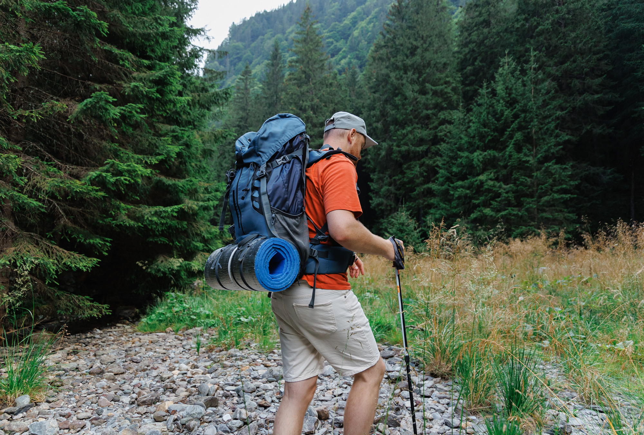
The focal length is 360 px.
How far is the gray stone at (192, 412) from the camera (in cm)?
271.3
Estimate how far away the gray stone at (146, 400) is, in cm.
301.2
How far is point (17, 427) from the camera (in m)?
2.54
